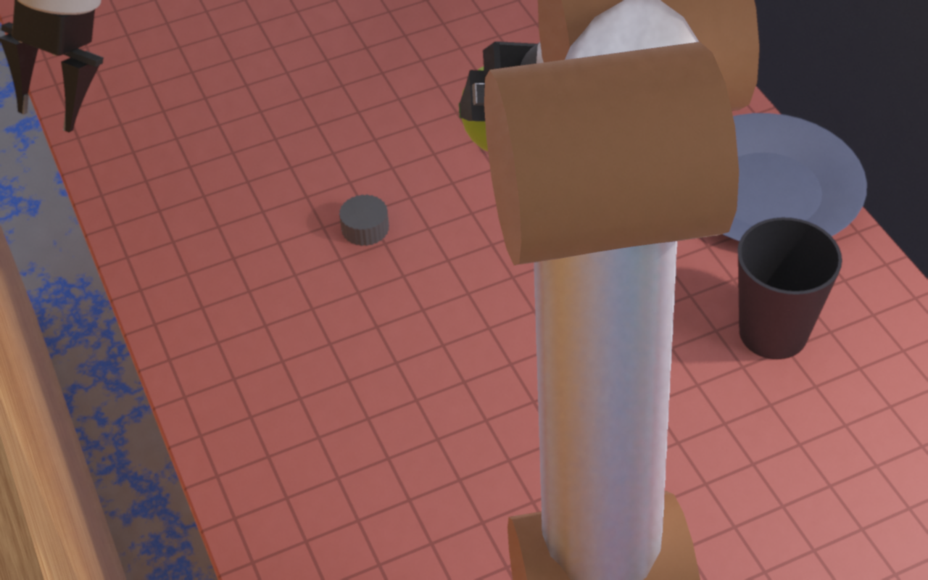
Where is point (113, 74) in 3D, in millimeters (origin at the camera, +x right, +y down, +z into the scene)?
(-369, -227, 1549)

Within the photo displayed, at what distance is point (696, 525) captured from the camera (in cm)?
117.4

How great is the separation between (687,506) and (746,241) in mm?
229

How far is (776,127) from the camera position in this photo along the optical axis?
56.96 inches

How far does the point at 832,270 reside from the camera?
4.036 feet

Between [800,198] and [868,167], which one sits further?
[868,167]

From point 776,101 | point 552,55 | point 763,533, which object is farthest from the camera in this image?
point 776,101

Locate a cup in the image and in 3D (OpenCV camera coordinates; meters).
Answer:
(784, 267), at (0.280, -0.019, 1.282)

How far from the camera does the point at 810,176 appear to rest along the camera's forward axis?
1.418 meters

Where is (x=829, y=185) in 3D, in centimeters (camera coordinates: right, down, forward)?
(34.9, -9.9, 140.5)

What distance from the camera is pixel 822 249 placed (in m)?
1.245

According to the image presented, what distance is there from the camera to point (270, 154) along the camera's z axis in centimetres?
146.4

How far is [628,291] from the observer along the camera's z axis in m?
0.755

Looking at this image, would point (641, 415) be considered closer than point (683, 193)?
No

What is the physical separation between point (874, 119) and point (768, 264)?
0.597 metres

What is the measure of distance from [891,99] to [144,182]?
2.902 ft

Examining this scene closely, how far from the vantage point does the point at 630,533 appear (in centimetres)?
88.1

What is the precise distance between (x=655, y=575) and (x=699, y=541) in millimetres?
257
